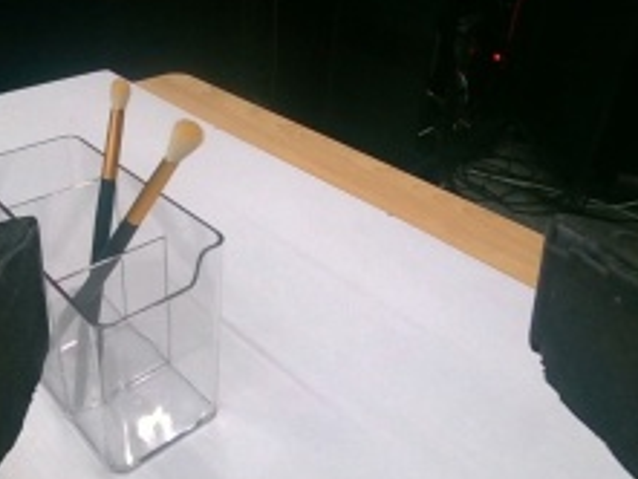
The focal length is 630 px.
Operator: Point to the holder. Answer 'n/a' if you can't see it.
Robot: (119, 298)
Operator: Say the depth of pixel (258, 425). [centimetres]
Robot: 30.3 cm
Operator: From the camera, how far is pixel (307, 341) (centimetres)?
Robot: 35.5 cm
